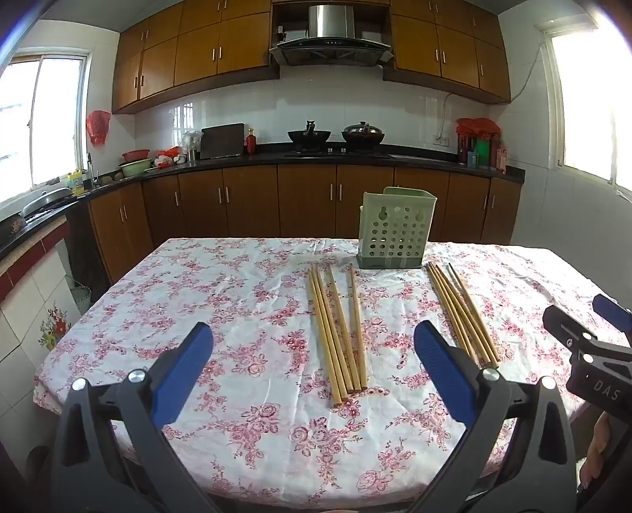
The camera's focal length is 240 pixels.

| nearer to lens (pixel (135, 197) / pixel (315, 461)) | pixel (315, 461) |
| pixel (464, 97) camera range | 1.6 metres |
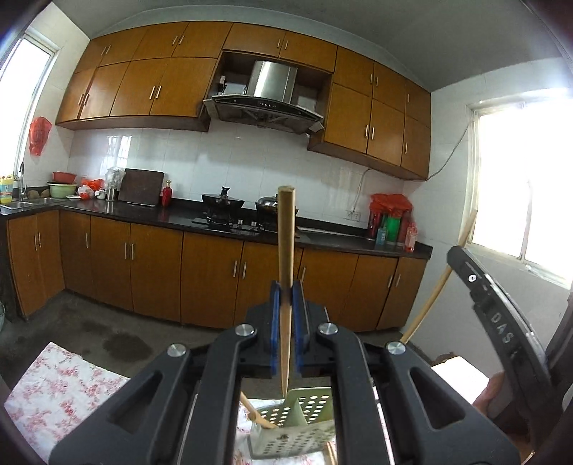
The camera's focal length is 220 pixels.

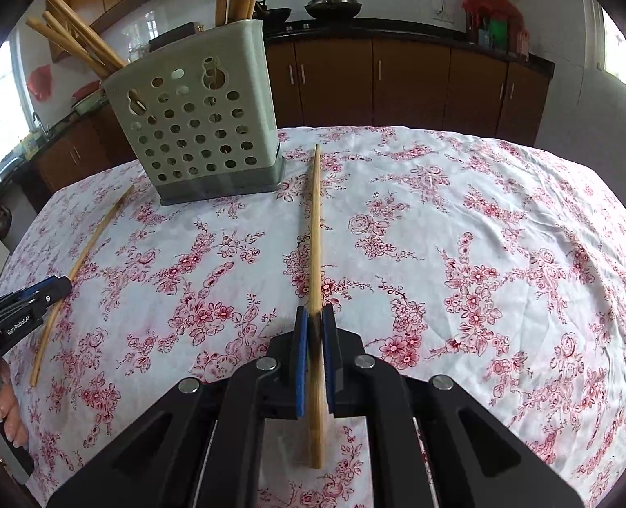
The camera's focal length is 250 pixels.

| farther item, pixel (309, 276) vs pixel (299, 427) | pixel (309, 276) |
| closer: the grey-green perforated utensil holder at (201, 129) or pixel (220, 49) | pixel (220, 49) |
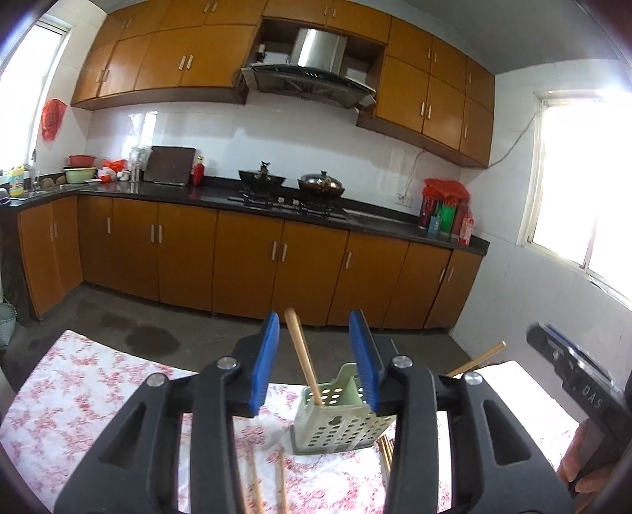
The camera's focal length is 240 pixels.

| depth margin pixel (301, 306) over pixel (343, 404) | 1.2 metres |
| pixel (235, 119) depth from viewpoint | 1.6 metres |
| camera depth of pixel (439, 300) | 1.7 metres |
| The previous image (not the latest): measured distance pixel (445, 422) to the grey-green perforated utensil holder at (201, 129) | 0.2 metres |
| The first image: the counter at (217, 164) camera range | 1.5 metres |
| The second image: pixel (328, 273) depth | 1.5 metres |
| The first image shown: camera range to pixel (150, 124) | 1.8 metres |
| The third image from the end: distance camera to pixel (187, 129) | 1.6 metres |
